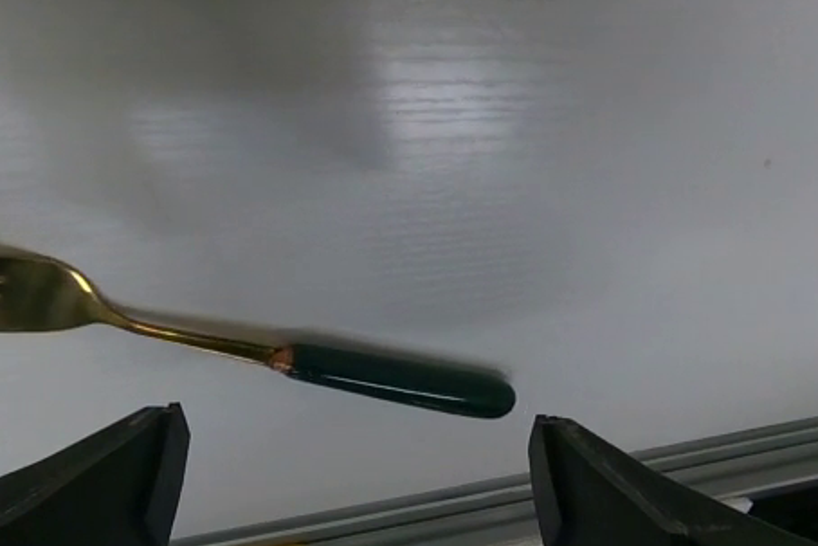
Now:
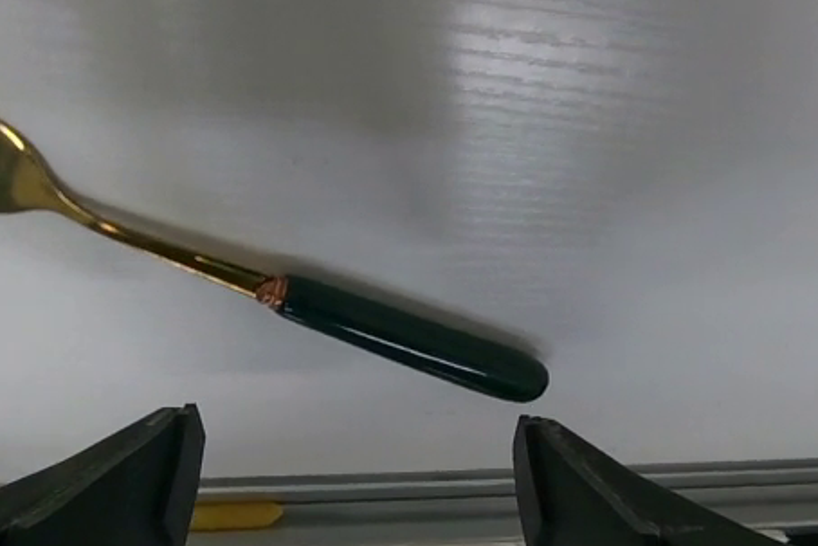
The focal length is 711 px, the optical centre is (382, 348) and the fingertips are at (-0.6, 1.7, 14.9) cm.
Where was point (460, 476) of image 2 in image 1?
[461, 492]
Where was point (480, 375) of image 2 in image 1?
[460, 401]
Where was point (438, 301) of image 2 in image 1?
[417, 346]
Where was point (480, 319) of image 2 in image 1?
[453, 354]
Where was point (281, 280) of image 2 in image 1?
[288, 349]
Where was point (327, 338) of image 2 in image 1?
[329, 390]
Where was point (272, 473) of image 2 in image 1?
[293, 515]
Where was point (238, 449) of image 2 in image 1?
[262, 499]
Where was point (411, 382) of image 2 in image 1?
[404, 417]
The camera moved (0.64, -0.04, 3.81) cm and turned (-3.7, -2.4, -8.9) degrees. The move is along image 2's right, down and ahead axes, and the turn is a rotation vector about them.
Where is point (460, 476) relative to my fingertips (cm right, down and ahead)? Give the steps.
Match in image 1: (461, 492)
Lens distortion: small
Without the rotation = (461, 492) rotated by (3.7, 2.4, 8.9) degrees = (471, 458)
Parallax in y = 458 - 476 = -18 px
Pixels from centre = 458 - 348 = 110 px
Depth = (focal length × move down - pixels from centre × move ahead) / parallax = (711 × (-0.04) - 110 × 3.81) / (-18) = (-28.44 - 419.1) / (-18) = -447.54 / (-18) = 24.9 cm
Right of the camera = (x - centre x) × depth / focal length = (460 - 382) × 24.9 / 711 = 2.7 cm
Down from the camera = (y - centre y) × depth / focal length = (476 - 348) × 24.9 / 711 = 4.5 cm
From the fingertips = (right, down, depth) - fingertips = (2.7, 4.5, 24.9) - (-0.6, 1.7, 14.9) = (3.3, 2.8, 10.0) cm
Between the fingers? no
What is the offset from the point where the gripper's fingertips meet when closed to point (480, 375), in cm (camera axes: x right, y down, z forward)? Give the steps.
Match in image 1: (460, 401)
Lens distortion: small
Without the rotation = (460, 401) rotated by (3.7, 2.4, 8.9) degrees = (484, 369)
Parallax in y = 369 - 375 = -6 px, too small to triangulate
Depth ≈ 19.1 cm
Right of the camera = (x - centre x) × depth / focal length = (480 - 382) × 19.1 / 711 = 2.6 cm
Down from the camera = (y - centre y) × depth / focal length = (375 - 348) × 19.1 / 711 = 0.7 cm
From the fingertips = (right, down, depth) - fingertips = (2.6, 0.7, 19.1) - (-0.6, 1.7, 14.9) = (3.2, -1.0, 4.2) cm
Between the fingers? no
